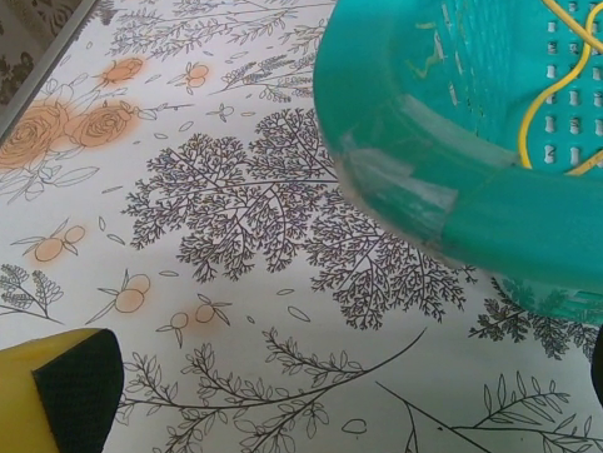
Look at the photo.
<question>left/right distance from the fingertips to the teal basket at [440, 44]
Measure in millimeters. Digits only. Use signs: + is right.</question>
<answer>17</answer>
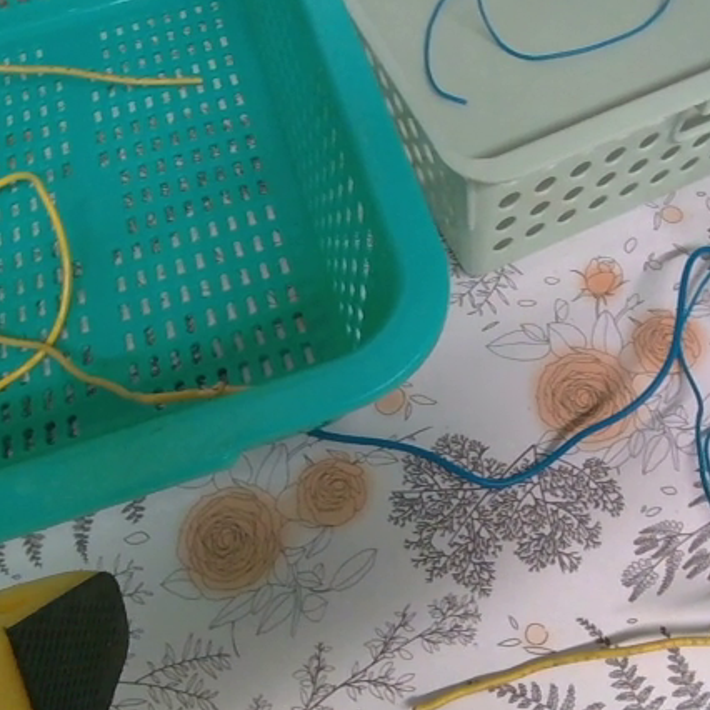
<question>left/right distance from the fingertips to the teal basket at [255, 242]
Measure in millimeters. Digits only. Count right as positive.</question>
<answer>-80</answer>
